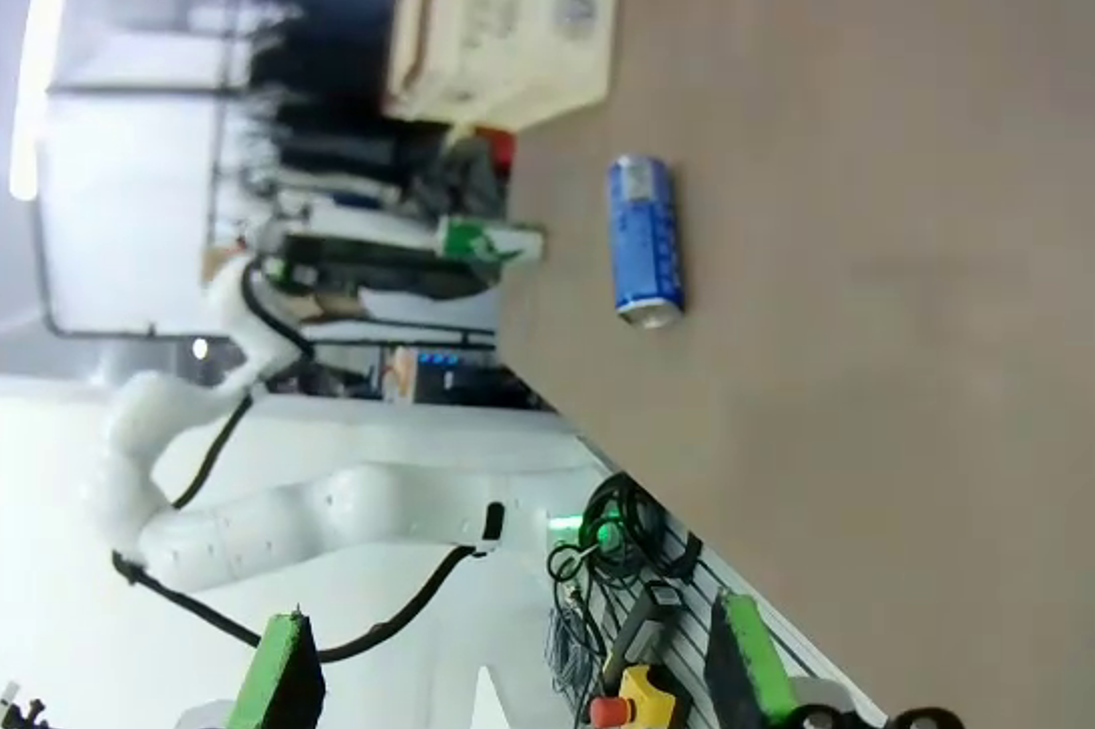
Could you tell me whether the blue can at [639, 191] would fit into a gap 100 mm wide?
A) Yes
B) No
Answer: A
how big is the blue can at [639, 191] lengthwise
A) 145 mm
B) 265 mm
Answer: A
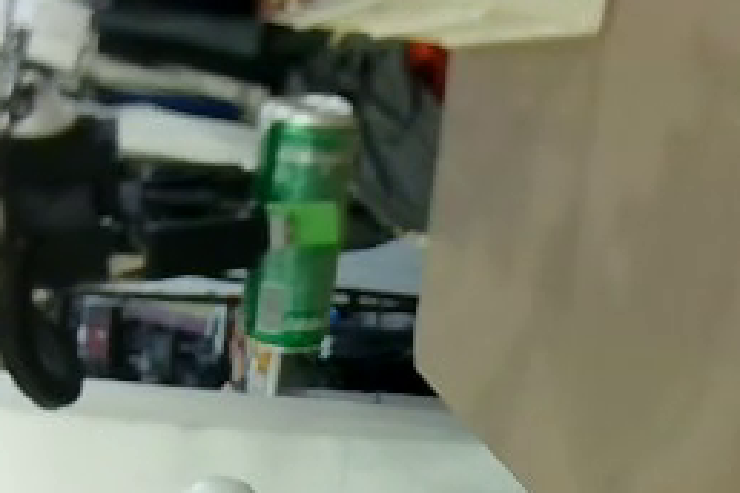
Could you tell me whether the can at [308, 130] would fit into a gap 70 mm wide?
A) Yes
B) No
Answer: A
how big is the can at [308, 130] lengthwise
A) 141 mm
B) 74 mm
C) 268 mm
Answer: A
